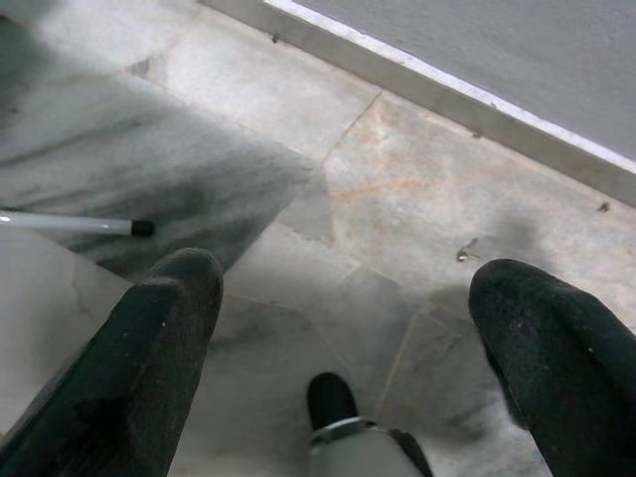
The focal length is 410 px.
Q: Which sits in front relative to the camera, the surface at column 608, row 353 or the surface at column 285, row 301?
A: The surface at column 608, row 353
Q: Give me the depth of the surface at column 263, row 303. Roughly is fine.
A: 65 cm
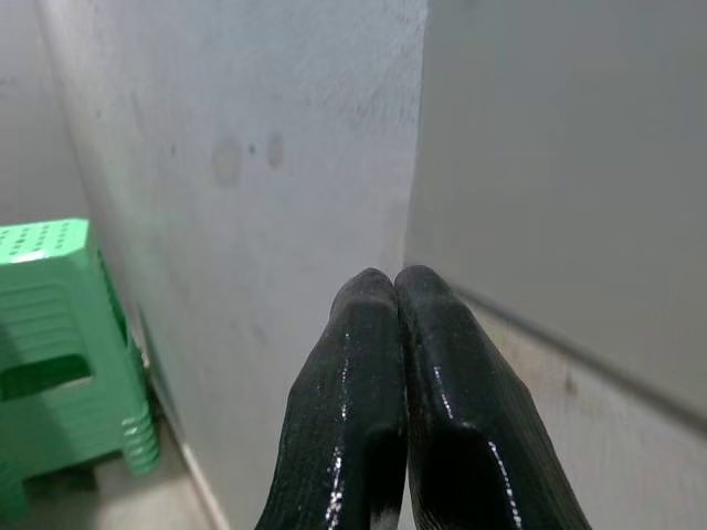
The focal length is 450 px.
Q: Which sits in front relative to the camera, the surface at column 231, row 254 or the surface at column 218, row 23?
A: The surface at column 218, row 23
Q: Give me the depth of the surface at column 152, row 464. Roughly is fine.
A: 106 cm
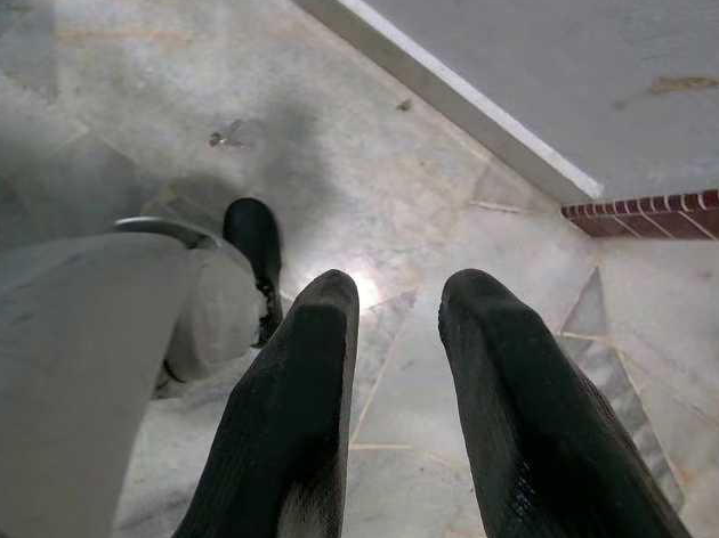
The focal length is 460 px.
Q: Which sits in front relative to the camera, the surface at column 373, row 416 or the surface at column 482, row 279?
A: The surface at column 482, row 279
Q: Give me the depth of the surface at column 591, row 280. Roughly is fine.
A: 67 cm
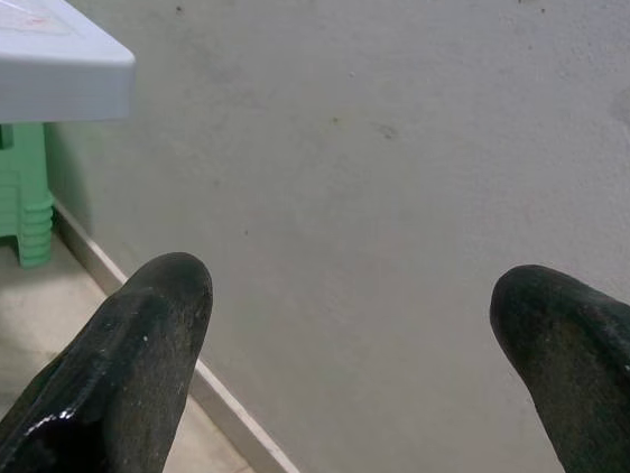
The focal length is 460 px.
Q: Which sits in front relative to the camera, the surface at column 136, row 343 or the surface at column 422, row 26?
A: The surface at column 136, row 343
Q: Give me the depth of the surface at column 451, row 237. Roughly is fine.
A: 53 cm
